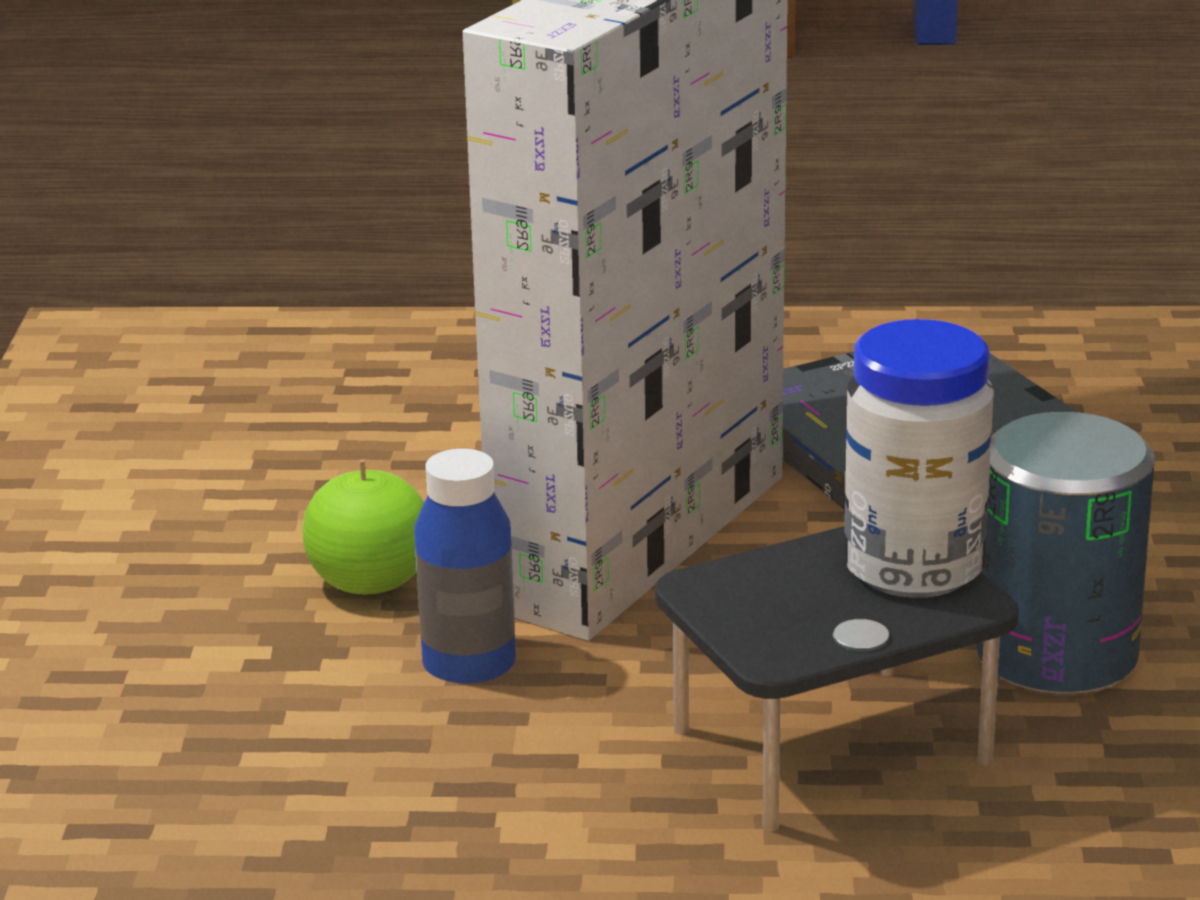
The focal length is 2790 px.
What is the distance between the camera and the bottle seen at [464, 571]?
A: 2.0 feet
B: 1.0 feet
C: 4.1 feet
D: 8.5 feet
C
Which is closer: the box seen at [626, 284], the spot at [799, 140]?
A: the box seen at [626, 284]
B: the spot at [799, 140]
A
Report the point-to-point distance between the jar seen at [918, 457] and the box seen at [626, 284].
A: 0.4 feet
B: 0.6 feet
B
